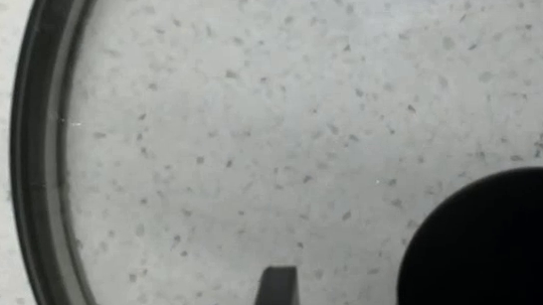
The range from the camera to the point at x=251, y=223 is 228 mm.
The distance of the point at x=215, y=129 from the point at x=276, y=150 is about 19 mm.
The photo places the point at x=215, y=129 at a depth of 222 mm.
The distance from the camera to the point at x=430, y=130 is 213 mm.
